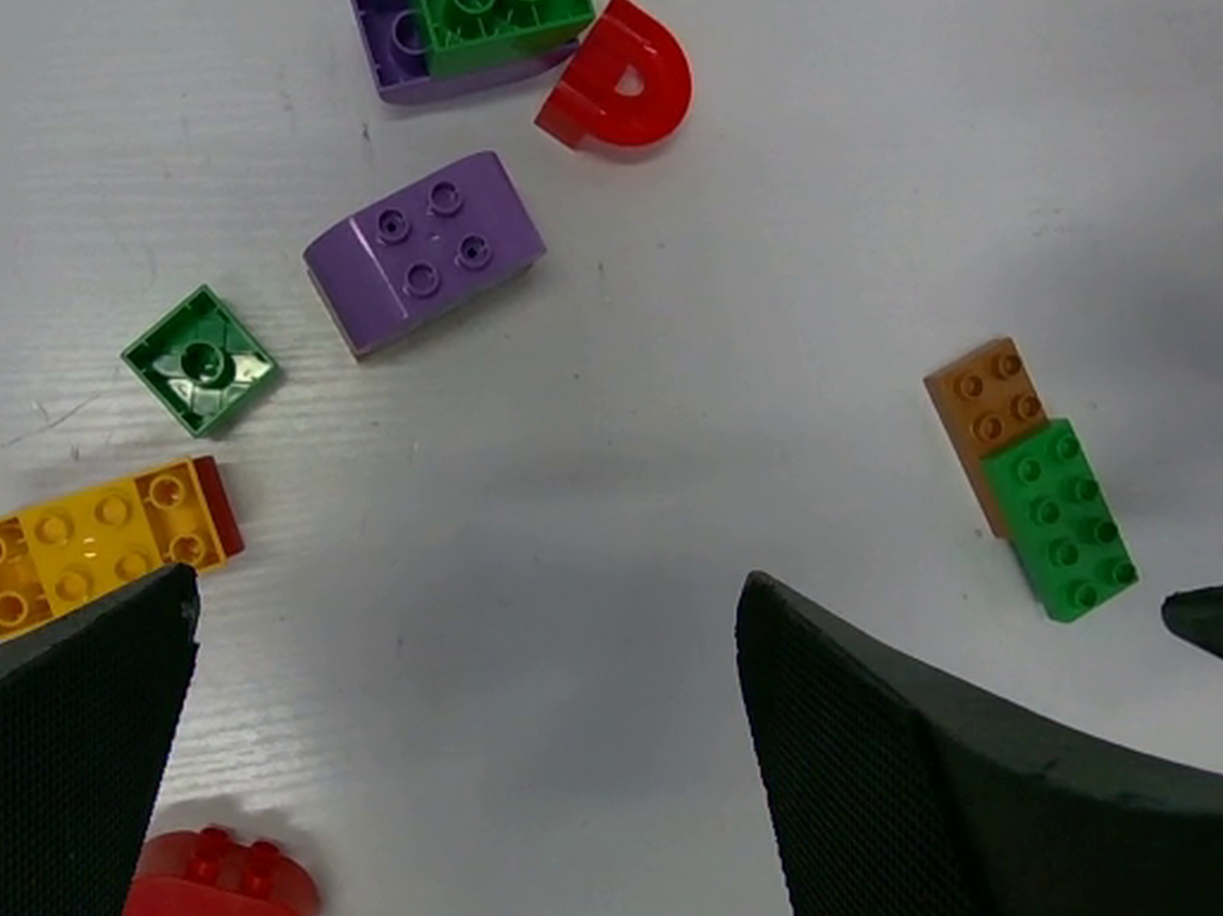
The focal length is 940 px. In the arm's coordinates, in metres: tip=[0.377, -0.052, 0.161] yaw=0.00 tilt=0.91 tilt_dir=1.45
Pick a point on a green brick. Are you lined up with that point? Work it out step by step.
Green brick: at (1066, 540)
Where the gripper would land if it went straight down: (415, 537)
Gap right in the picture ~ 0.217 m
Gap up in the picture ~ 0.000 m
Picture right, in the arm's axes = (cos(yaw), sin(yaw)) = (cos(0.00), sin(0.00)) = (1.000, 0.000)
Picture up, in the arm's axes = (-sin(yaw), cos(yaw)) = (0.000, 1.000)
Move = gap right * picture right + gap up * picture up = 0.217 * (1.000, 0.000) + 0.000 * (0.000, 1.000) = (0.217, 0.000) m
Goal = tip + move = (0.377, -0.052) + (0.217, 0.000) = (0.594, -0.052) m
Length of the move = sqrt(0.217**2 + 0.000**2) = 0.217 m
Lined up (within 0.02 m)? 0.217 >= 0.02, so no
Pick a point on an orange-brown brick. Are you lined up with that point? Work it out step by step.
Orange-brown brick: at (988, 401)
Where the gripper would land if it went straight down: (415, 537)
Gap right in the picture ~ 0.194 m
Gap up in the picture ~ 0.046 m
Picture right, in the arm's axes = (cos(yaw), sin(yaw)) = (cos(0.00), sin(0.00)) = (1.000, 0.000)
Picture up, in the arm's axes = (-sin(yaw), cos(yaw)) = (0.000, 1.000)
Move = gap right * picture right + gap up * picture up = 0.194 * (1.000, 0.000) + 0.046 * (0.000, 1.000) = (0.194, 0.046) m
Goal = tip + move = (0.377, -0.052) + (0.194, 0.046) = (0.571, -0.006) m
Length of the move = sqrt(0.194**2 + 0.046**2) = 0.199 m
Lined up (within 0.02 m)? 0.199 >= 0.02, so no
